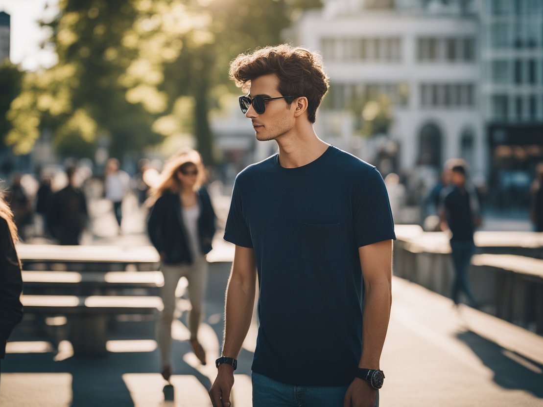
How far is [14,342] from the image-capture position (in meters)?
9.74

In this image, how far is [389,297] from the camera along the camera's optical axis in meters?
3.17

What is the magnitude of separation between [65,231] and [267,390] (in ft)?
39.6

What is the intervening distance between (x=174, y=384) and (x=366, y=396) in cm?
456

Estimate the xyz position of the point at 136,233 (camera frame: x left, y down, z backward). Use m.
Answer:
(4.08, 0.91, -26.21)

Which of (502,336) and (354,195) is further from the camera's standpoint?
(502,336)

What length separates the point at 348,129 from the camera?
52.1 m

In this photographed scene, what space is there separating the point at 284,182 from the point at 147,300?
625cm

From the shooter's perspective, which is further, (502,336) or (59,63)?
(59,63)

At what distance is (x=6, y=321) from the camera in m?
3.80

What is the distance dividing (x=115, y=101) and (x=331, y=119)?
101 ft

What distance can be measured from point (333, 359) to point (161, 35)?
28.4 m

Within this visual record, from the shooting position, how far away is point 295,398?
3169 millimetres

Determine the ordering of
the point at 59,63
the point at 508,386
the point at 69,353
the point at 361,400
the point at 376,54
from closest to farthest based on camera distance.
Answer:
the point at 361,400 → the point at 508,386 → the point at 69,353 → the point at 59,63 → the point at 376,54

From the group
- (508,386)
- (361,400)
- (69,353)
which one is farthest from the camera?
(69,353)

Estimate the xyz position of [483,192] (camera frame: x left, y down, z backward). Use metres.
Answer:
(-9.12, -0.49, -37.40)

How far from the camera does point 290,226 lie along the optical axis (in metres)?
3.26

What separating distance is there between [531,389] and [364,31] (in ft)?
198

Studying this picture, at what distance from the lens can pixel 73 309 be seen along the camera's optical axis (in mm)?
8902

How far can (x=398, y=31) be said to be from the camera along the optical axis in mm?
66309

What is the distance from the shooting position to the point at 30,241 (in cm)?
2117

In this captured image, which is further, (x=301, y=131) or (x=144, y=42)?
(x=144, y=42)

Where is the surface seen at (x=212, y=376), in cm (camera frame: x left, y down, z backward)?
(53, 156, -778)
